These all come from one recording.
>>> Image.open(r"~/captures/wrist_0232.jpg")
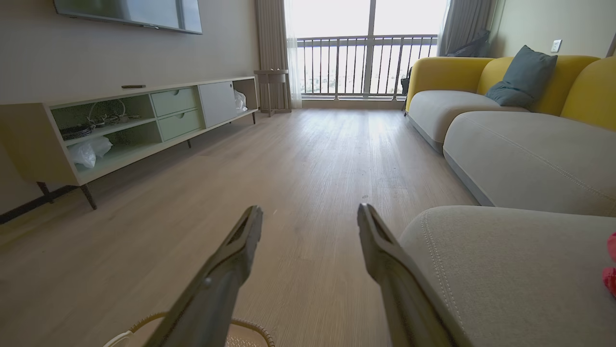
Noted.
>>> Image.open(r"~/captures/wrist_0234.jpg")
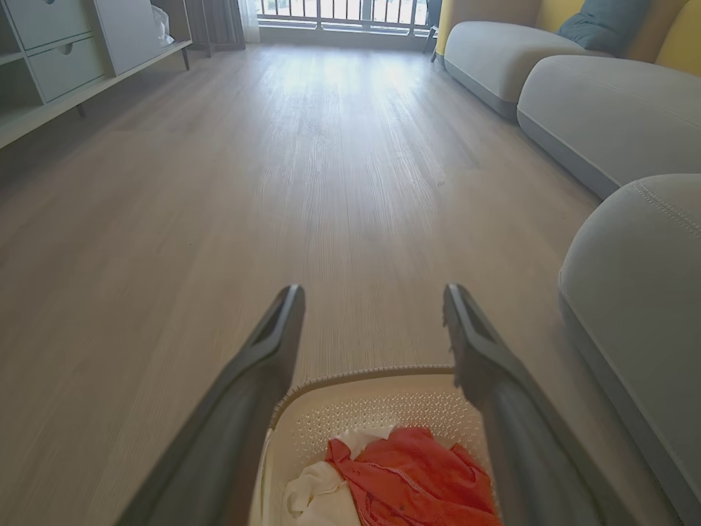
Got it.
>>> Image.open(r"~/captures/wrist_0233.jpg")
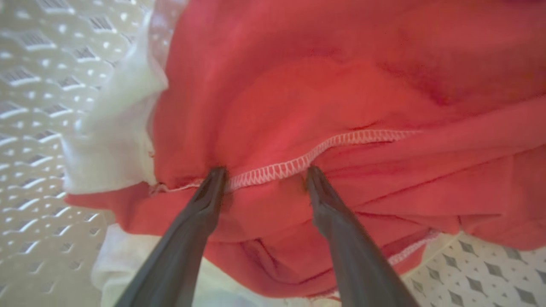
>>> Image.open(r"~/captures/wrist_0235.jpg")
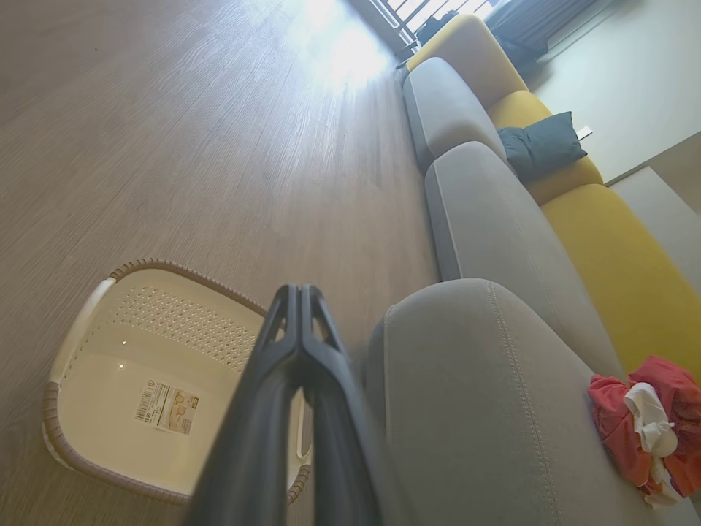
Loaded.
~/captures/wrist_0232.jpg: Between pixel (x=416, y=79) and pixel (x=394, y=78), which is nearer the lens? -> Pixel (x=416, y=79)
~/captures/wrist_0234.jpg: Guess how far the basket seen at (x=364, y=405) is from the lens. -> About 0.47m
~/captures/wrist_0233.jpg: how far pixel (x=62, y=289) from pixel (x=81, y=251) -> About 0.02m
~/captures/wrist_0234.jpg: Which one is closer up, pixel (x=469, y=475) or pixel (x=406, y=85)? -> Pixel (x=469, y=475)
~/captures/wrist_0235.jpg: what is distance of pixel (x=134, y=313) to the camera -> About 0.44m
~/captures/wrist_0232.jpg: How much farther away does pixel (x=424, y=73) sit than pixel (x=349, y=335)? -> About 1.71m
